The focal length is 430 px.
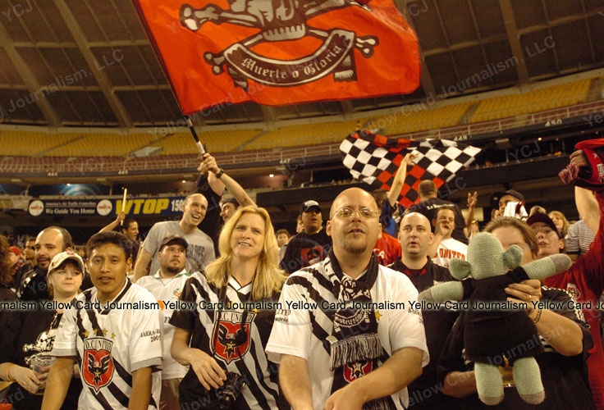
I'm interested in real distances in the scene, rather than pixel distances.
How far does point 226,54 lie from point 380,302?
3.19 meters

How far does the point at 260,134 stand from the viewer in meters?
22.6

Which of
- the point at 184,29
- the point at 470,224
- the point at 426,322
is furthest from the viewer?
the point at 470,224

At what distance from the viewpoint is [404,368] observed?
72.8 inches

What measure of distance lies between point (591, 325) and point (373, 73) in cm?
289

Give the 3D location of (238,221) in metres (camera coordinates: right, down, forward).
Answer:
(-0.40, 0.11, 2.71)

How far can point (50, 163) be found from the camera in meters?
21.9

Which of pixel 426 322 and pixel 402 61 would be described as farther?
pixel 402 61

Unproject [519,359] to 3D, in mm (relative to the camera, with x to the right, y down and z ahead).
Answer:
(749, 532, 1490)

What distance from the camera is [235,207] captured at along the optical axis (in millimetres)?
4500

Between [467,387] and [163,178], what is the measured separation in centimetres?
2129

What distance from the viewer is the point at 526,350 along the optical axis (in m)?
1.47

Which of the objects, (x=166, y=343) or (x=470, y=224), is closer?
(x=166, y=343)

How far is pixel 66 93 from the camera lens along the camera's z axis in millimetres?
21734

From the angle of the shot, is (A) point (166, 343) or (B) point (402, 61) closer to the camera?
(A) point (166, 343)

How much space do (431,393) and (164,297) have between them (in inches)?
84.9

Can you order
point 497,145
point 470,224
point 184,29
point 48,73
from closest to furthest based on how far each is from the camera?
point 184,29
point 470,224
point 497,145
point 48,73

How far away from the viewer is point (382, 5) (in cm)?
436

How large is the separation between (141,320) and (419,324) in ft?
5.11

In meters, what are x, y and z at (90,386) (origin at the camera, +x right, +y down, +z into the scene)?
(-1.16, 1.00, 2.38)

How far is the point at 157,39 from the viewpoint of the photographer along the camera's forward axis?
13.5 ft

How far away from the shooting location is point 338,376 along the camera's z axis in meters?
1.89

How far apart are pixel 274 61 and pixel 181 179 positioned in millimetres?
18881
